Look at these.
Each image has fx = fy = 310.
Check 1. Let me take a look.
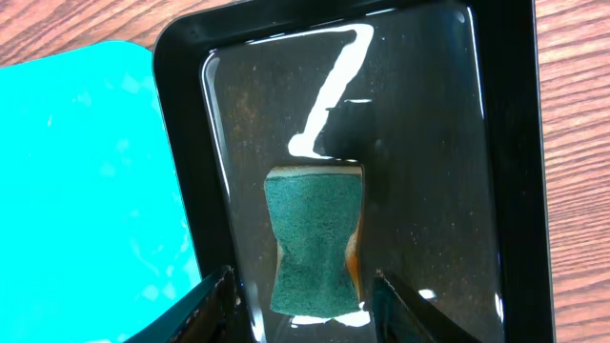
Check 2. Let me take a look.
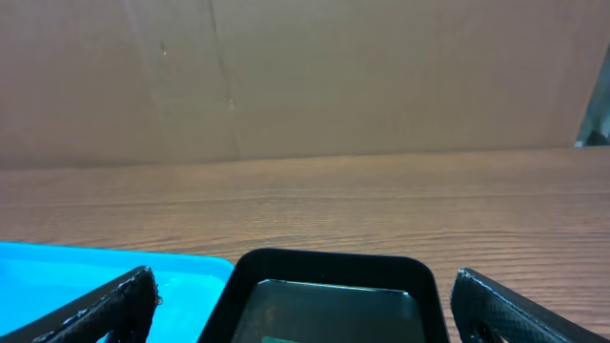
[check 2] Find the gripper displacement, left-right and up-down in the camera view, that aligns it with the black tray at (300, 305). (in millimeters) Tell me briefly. 2 mm to the left and 173 mm down, then it's aligned.
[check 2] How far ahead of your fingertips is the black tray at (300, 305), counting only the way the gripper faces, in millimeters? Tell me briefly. The black tray at (300, 305) is 147 mm ahead.
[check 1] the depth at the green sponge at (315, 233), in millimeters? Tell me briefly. Roughly 180 mm from the viewpoint.
